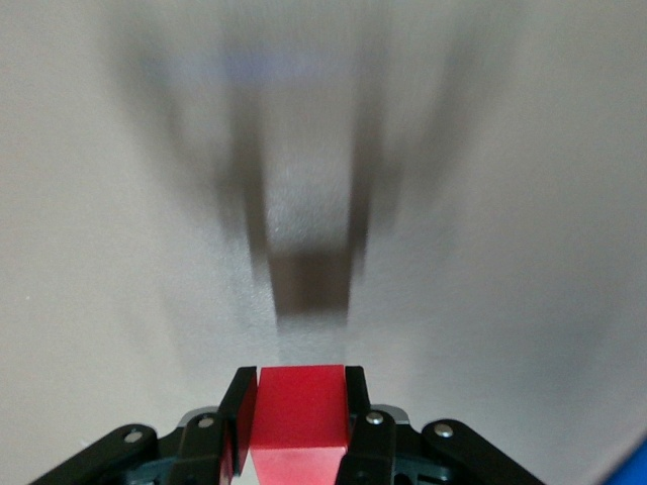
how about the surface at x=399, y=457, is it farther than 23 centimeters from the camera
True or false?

False

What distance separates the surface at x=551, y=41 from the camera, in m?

0.133 meters

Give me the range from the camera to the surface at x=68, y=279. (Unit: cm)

17.9 centimeters

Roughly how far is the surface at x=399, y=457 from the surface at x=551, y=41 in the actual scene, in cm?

14.2 centimeters

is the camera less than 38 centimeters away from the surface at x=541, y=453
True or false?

True

